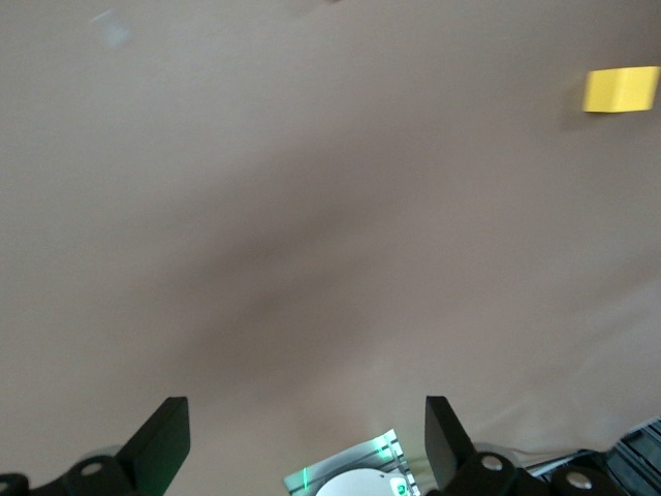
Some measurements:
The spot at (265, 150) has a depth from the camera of 45.5 cm.
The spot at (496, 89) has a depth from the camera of 48.6 cm.
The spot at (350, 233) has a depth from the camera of 51.0 cm.
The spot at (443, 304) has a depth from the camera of 57.6 cm.
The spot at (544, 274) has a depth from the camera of 59.5 cm.
